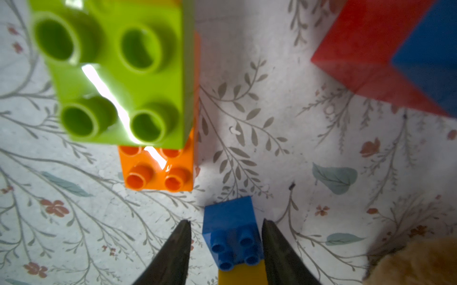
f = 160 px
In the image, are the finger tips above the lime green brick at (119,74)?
no

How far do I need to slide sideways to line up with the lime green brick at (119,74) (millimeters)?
left: 25mm

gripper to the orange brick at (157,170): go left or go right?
left

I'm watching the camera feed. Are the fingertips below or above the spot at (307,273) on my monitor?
above

